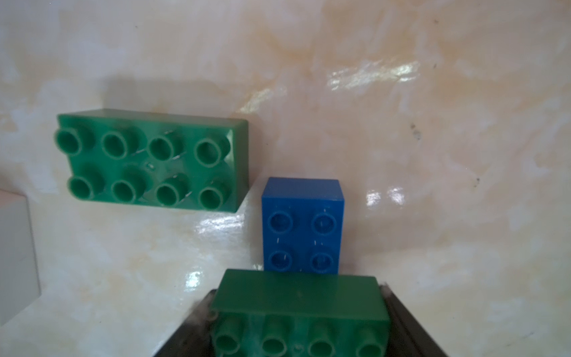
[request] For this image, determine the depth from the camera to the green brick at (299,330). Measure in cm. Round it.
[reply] approximately 8 cm
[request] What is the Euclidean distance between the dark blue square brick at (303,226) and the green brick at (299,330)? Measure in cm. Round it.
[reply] approximately 3 cm
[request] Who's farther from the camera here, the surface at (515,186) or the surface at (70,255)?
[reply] the surface at (70,255)
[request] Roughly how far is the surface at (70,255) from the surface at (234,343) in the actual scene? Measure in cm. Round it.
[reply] approximately 10 cm
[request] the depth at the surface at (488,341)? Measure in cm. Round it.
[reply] approximately 12 cm
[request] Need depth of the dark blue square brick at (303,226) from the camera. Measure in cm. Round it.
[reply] approximately 9 cm
